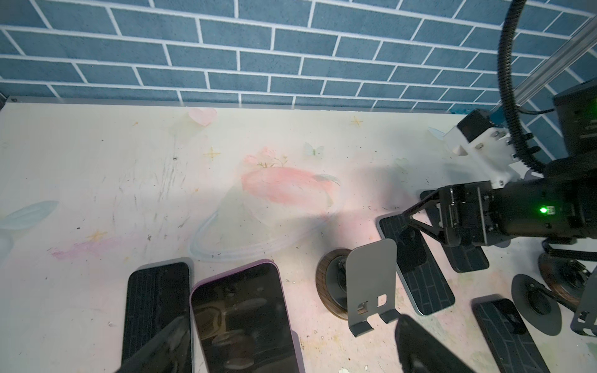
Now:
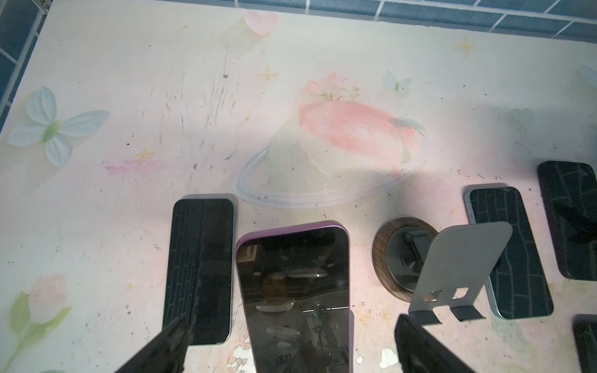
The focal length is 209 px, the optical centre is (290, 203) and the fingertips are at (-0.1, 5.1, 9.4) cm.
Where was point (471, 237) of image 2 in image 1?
[371, 252]
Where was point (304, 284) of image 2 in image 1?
[250, 314]
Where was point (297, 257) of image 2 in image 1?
[241, 292]
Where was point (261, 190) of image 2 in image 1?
[214, 249]
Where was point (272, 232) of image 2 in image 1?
[218, 276]
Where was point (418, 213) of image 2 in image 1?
[346, 244]
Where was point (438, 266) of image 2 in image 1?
[357, 280]
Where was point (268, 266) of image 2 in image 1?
[218, 305]
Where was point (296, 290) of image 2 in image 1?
[243, 321]
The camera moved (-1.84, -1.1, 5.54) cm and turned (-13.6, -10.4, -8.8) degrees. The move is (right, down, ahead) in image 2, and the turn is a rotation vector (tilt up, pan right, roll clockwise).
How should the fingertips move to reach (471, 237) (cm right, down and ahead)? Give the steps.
In image 1: (371, 252)
Lens distortion: small
With the camera's turn undone = (371, 252) rotated by (13.6, 10.4, 8.8) degrees = (409, 219)
Parallax in x = 409 - 471 = -62 px
Pixels from centre = 409 - 290 = 119 px
Depth = (focal length × move right - pixels from centre × move ahead) / parallax = (209 × (-1.84) - 119 × 5.54) / (-62) = (-384.56 - 659.26) / (-62) = -1043.82 / (-62) = 16.8 cm
Right of the camera ≈ 14.5 cm
Down from the camera ≈ 2.5 cm
From the fingertips = (right, down, depth) - fingertips = (14.5, 2.5, 16.8) - (-0.1, 5.1, 9.4) = (14.6, -2.6, 7.4) cm
If I closed now, would that point be between the fingertips? no
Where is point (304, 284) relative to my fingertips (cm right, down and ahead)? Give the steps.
In image 1: (250, 314)
Lens distortion: small, but non-square pixels can throw off triangulation
Depth by eye ≈ 13.5 cm
Right of the camera ≈ 0.9 cm
Down from the camera ≈ 4.9 cm
From the fingertips = (right, down, depth) - fingertips = (0.9, 4.9, 13.5) - (-0.1, 5.1, 9.4) = (1.0, -0.2, 4.1) cm
If I closed now, would that point be between the fingertips? no
